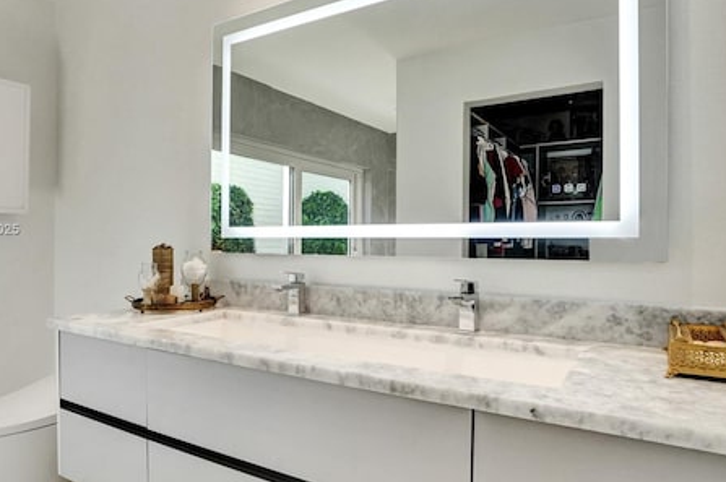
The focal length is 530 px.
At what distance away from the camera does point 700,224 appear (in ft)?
4.18

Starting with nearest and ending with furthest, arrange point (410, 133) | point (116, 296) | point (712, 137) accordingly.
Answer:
point (712, 137)
point (410, 133)
point (116, 296)

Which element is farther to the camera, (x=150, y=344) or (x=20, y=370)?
(x=20, y=370)

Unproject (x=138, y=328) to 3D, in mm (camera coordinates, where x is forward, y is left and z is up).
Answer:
(1498, 646, -252)

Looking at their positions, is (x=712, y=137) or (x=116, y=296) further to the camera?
(x=116, y=296)

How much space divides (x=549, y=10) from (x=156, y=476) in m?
1.61

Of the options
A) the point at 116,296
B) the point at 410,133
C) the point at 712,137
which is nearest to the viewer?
the point at 712,137

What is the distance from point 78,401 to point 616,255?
1591mm

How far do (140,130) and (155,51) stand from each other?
35cm

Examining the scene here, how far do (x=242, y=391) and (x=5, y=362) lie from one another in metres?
1.99

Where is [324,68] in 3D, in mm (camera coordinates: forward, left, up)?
(1798, 136, 588)

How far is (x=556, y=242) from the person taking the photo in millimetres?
1419

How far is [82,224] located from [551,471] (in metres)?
2.44

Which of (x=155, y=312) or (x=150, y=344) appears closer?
(x=150, y=344)

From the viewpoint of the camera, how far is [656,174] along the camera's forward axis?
4.27 ft

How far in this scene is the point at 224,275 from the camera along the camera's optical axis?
207 cm

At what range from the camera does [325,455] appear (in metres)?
1.09

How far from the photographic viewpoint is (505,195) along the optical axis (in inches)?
58.2

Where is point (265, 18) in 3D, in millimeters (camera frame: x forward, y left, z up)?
(1921, 361, 819)

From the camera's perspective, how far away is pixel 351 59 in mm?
1743

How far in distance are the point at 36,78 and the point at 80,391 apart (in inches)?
71.7

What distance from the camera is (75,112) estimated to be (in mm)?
2585

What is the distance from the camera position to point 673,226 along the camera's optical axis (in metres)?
1.30
